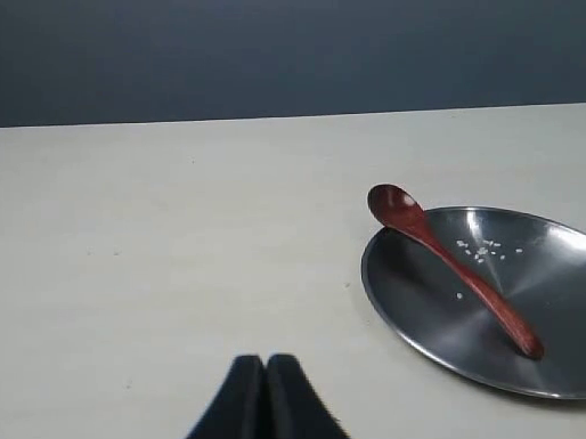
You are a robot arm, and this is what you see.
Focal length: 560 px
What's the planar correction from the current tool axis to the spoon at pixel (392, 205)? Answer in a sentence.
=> To center the spoon at pixel (392, 205) on the tool axis, the gripper moves 105 mm right and 53 mm down.
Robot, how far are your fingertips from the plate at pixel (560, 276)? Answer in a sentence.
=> Measured from the fingertips, the plate at pixel (560, 276) is 361 mm away.
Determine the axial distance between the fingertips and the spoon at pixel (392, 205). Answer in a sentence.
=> Along the gripper's pointing direction, the spoon at pixel (392, 205) lies ahead of the fingertips by 327 mm.
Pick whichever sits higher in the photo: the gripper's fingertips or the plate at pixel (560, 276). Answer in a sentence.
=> The plate at pixel (560, 276) is higher in the photo.
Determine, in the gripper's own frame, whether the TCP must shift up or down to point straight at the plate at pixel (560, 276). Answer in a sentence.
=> In the end effector's frame, the vertical direction toward the plate at pixel (560, 276) is down.
